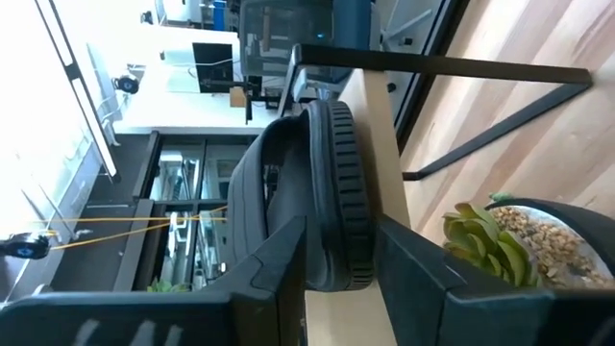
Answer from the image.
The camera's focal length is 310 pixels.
Can you tell if the point at 509,183 is closer to the camera than the pot located at 548,239?
a. Yes
b. No

b

Now find how far the pot located at 548,239 is from the point at 592,215.
a. 53 mm
b. 15 mm
c. 101 mm
d. 28 mm

d

Give the depth of the point at 372,169 relative to the camera.
a. 66 mm
b. 301 mm
c. 141 mm

c

Tell me if the point at 359,169 is beyond 170 mm from the camera.
a. Yes
b. No

b

Give the 3D distance separating the point at 206,140 and the point at 150,253.
a. 448 mm
b. 1805 mm
c. 223 mm
d. 899 mm

b

how much deeper in the frame is the point at 207,70 than the point at 592,215
a. 3081 mm
b. 1686 mm
c. 922 mm

a

What distance is there between the point at 359,169 and the point at 207,70?
a. 3484 mm
b. 4911 mm

a

Please tell me the depth of the point at 150,253 as seen from the camera.
a. 1816 mm
b. 7715 mm
c. 15904 mm
d. 3743 mm

d

